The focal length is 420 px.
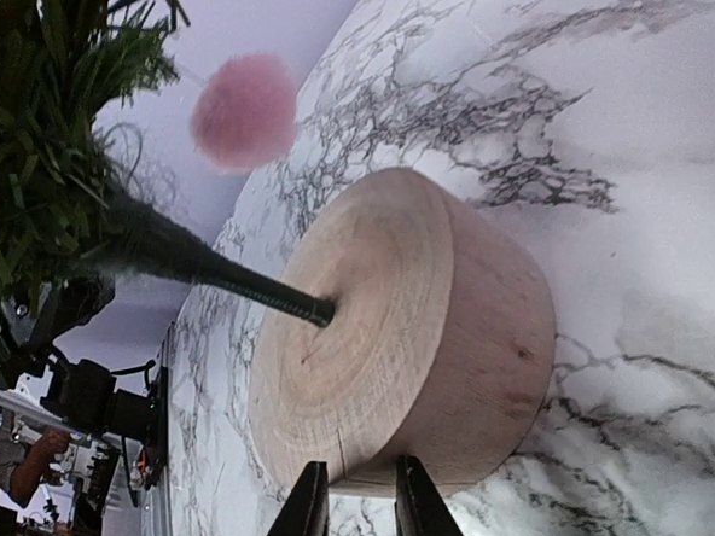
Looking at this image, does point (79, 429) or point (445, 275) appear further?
point (79, 429)

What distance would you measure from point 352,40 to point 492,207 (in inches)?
15.86

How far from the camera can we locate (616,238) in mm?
109

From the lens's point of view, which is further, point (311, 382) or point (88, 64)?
point (311, 382)

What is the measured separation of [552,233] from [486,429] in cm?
7.0

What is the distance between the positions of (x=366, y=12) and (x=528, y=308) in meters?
0.51

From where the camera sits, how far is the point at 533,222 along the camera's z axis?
139 mm

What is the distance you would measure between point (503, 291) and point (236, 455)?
234mm

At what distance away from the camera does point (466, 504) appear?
11.3cm

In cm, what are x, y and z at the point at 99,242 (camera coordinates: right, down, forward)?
(-5.8, -0.6, 8.2)

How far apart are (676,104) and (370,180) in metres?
0.11

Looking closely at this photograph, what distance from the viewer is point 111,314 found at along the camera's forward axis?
63.1 centimetres

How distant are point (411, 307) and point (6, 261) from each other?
0.09m

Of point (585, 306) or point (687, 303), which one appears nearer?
point (687, 303)

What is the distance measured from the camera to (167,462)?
1.311 feet

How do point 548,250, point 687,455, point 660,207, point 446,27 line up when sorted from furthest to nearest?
point 446,27 → point 548,250 → point 660,207 → point 687,455

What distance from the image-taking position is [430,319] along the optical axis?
0.09 m

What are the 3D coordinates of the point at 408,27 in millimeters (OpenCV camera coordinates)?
(45, -213, 326)

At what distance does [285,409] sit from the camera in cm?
12.8

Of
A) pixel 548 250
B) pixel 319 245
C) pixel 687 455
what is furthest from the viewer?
pixel 319 245

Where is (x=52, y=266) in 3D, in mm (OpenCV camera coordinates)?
(-68, 0, 76)

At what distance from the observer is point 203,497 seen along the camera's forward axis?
27.7 centimetres

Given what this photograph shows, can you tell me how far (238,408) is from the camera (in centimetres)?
28.6
